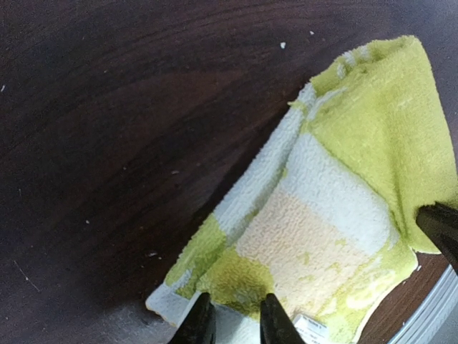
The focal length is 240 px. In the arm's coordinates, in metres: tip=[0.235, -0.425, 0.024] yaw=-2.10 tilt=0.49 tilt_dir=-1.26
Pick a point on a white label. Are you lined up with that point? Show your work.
White label: at (312, 331)
Where the gripper would land: (237, 304)
Gap right in the picture ≈ 0.039 m
Gap up in the picture ≈ -0.025 m
Picture right, in the arm's axes = (cos(yaw), sin(yaw)) = (cos(-2.10), sin(-2.10)) = (-0.505, -0.863)
Picture up, in the arm's axes = (-sin(yaw), cos(yaw)) = (0.863, -0.505)
Move = gap right × picture right + gap up × picture up = 0.039 × (-0.505, -0.863) + (-0.025) × (0.863, -0.505) = (-0.041, -0.021) m
Goal = tip + move = (0.235, -0.425) + (-0.041, -0.021) = (0.194, -0.446) m
Distance to move = √((-0.041)² + (-0.021)²) = 0.046 m
Lined up (within 0.02 m)? 0.046 ≥ 0.02, so no
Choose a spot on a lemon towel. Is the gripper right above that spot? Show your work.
Lemon towel: at (315, 228)
Where the gripper would land: (237, 304)
Gap right in the picture ≈ 0.032 m
Gap up in the picture ≈ 0.032 m
Picture right, in the arm's axes = (cos(yaw), sin(yaw)) = (cos(-2.10), sin(-2.10)) = (-0.505, -0.863)
Picture up, in the arm's axes = (-sin(yaw), cos(yaw)) = (0.863, -0.505)
Move = gap right × picture right + gap up × picture up = 0.032 × (-0.505, -0.863) + 0.032 × (0.863, -0.505) = (0.011, -0.044) m
Goal = tip + move = (0.235, -0.425) + (0.011, -0.044) = (0.246, -0.469) m
Distance to move = √(0.011² + (-0.044)²) = 0.045 m
Lined up (within 0.02 m)? 0.045 ≥ 0.02, so no
